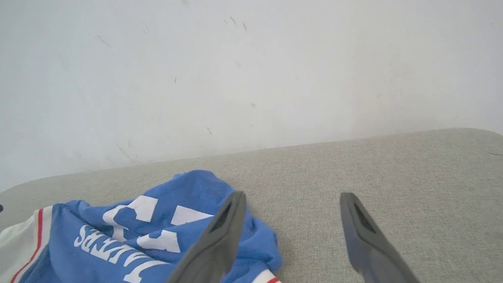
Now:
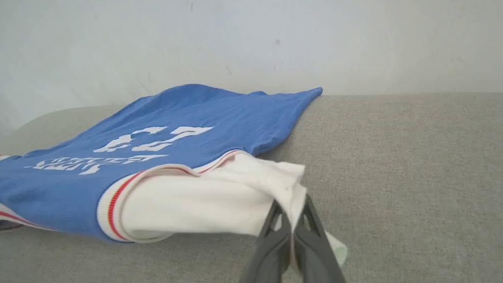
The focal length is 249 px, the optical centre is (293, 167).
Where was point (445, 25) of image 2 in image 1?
[387, 84]
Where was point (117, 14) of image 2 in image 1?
[101, 87]
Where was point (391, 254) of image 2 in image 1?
hidden
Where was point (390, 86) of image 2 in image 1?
[351, 133]
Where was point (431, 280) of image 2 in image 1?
[419, 271]
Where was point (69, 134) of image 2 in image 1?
[51, 201]
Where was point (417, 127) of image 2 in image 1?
[381, 161]
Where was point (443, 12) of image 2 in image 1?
[383, 74]
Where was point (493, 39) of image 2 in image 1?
[423, 91]
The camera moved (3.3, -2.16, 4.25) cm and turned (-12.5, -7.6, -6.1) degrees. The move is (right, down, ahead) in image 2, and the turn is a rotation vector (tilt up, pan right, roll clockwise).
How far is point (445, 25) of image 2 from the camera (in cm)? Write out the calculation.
In image 1: (387, 84)
Lens distortion: small
With the camera's turn undone = (387, 84) rotated by (12.5, 7.6, 6.1) degrees = (453, 24)
Parallax in x = 453 - 445 = 8 px, too small to triangulate
Depth ≈ 37.6 cm
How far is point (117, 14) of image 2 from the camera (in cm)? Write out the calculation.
In image 1: (101, 87)
Lens distortion: too large to triangulate
Depth ≈ 49.6 cm
